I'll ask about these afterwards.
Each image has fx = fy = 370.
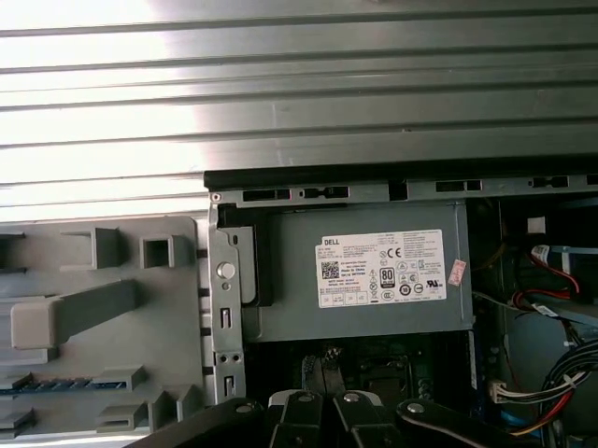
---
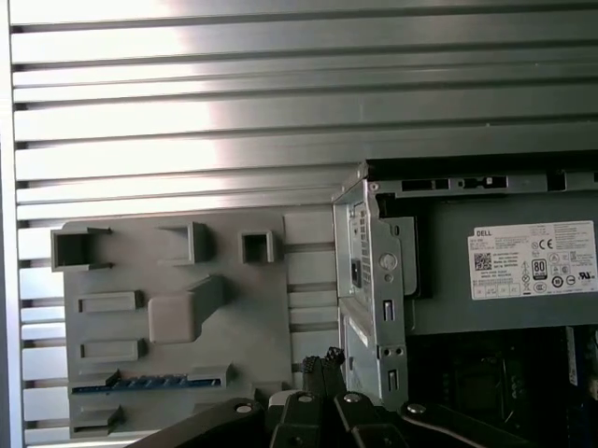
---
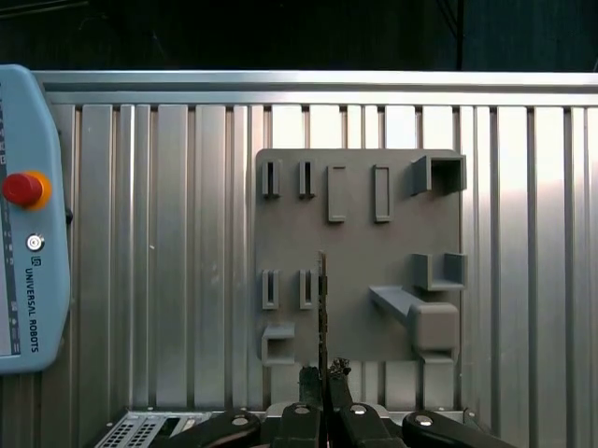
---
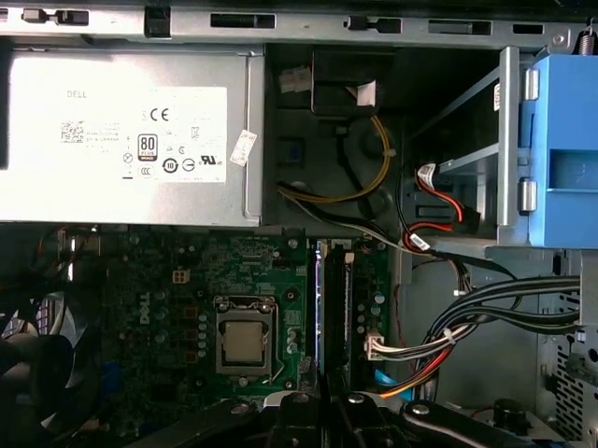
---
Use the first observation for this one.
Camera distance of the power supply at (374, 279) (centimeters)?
22.1
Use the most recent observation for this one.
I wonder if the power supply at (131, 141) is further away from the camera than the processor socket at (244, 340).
no
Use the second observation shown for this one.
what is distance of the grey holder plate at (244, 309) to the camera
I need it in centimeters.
36.3
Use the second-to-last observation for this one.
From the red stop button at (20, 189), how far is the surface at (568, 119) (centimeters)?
54.6
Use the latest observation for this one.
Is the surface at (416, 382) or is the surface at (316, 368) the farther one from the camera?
surface at (416, 382)
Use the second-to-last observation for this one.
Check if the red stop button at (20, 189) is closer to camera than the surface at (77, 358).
yes
